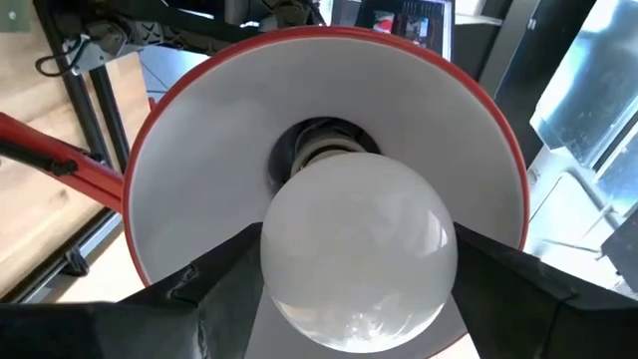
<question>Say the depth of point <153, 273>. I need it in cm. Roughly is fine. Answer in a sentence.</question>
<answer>Seen from the camera, point <153, 273> lies at a depth of 13 centimetres.</answer>
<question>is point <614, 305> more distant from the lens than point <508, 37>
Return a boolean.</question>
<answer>False</answer>
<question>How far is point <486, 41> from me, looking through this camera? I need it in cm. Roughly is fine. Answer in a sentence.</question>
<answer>Looking through the camera, point <486, 41> is about 274 centimetres away.</answer>
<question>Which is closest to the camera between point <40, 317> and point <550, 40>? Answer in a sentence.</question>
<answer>Between point <40, 317> and point <550, 40>, the one more in the foreground is point <40, 317>.</answer>
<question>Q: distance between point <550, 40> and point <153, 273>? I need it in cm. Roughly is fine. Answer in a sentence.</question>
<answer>The distance separating point <550, 40> and point <153, 273> is roughly 337 centimetres.</answer>
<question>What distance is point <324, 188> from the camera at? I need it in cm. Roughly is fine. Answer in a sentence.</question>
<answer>The distance from the camera to point <324, 188> is 9 centimetres.</answer>
